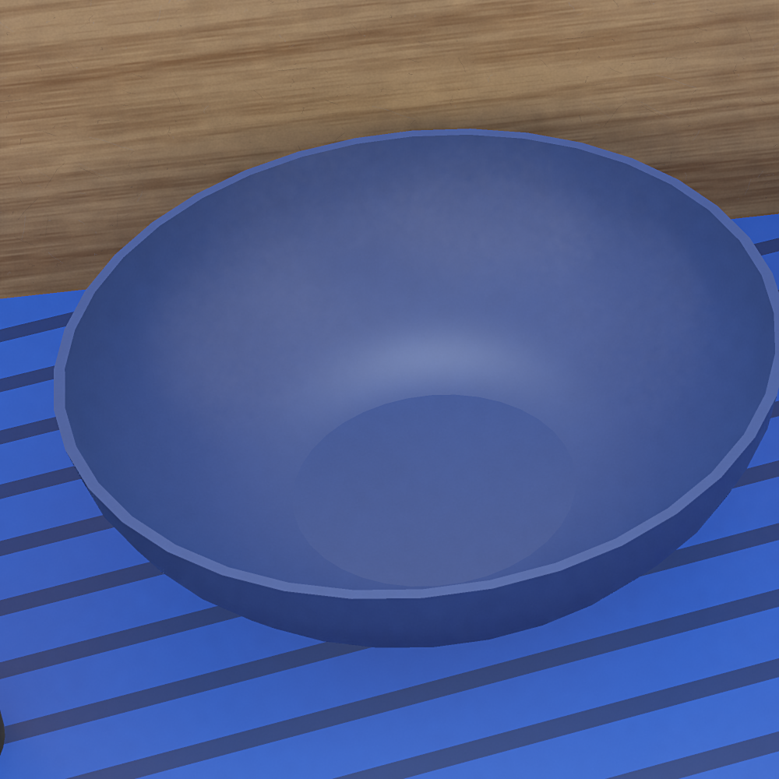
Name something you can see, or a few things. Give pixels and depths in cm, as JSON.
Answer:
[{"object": "bowl", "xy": [421, 383], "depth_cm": 81.6}]

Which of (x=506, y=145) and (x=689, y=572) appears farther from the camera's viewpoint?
(x=506, y=145)

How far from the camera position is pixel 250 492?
78.5 cm

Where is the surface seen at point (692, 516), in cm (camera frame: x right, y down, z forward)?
(7.5, 3.1, 69.7)

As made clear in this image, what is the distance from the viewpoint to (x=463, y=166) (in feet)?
2.703

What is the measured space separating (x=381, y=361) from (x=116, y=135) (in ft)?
0.344

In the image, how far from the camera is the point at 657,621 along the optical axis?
2.427 feet

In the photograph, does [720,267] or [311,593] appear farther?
[720,267]

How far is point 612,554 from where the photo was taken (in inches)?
26.85

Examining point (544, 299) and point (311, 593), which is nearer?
point (311, 593)

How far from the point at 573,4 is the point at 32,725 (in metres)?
0.261

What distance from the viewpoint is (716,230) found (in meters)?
0.779

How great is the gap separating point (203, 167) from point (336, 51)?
57 millimetres

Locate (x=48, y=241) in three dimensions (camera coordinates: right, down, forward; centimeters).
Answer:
(-10.4, -4.5, 86.1)

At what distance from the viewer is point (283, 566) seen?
761 mm

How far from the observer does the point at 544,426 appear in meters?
0.797

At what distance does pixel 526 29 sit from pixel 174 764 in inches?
9.65

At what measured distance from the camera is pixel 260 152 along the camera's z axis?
0.844m
